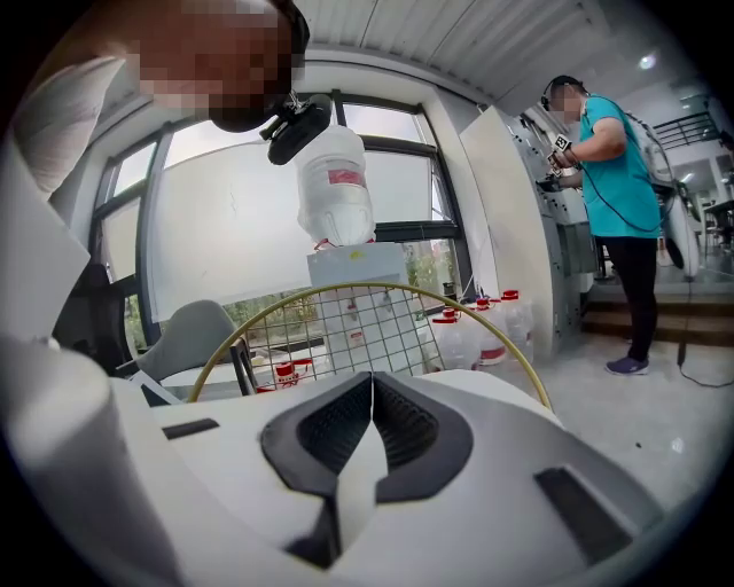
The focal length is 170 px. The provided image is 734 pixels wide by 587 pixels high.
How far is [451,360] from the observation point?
0.72 m

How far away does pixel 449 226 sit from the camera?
1.26 meters

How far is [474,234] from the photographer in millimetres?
1182

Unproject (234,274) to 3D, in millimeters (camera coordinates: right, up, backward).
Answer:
(-850, 93, -910)

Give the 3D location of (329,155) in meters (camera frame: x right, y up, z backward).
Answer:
(-0.133, 0.433, -0.467)

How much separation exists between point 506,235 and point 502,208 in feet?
0.60

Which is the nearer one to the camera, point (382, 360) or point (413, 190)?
point (382, 360)

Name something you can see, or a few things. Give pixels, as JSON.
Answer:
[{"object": "teal shirt", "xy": [607, 172]}]

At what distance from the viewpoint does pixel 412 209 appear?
1309 millimetres

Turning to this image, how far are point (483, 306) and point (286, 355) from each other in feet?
3.61

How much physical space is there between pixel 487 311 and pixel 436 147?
1429mm

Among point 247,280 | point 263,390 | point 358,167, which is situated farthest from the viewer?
point 247,280

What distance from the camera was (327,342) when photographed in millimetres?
431

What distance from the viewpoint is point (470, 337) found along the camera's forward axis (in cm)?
72.4

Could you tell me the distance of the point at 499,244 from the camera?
3.282 ft

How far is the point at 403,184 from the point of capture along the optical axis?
4.123 ft

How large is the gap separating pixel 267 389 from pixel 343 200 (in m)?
0.58

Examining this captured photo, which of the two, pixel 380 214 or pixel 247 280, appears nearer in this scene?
pixel 247 280
